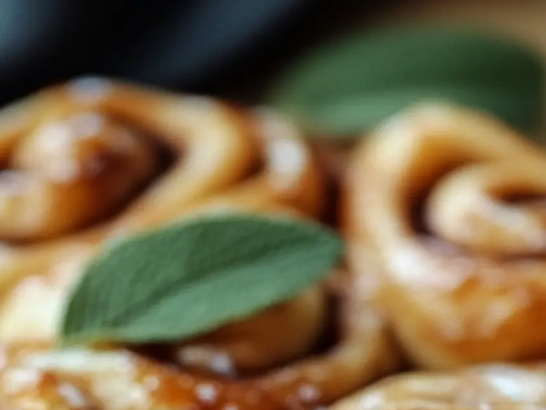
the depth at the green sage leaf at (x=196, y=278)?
36.4 centimeters
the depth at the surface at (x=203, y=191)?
42.5 centimeters
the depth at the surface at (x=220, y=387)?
35.5 centimeters
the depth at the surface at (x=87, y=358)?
35.8 centimeters
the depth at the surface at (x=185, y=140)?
44.8 centimeters
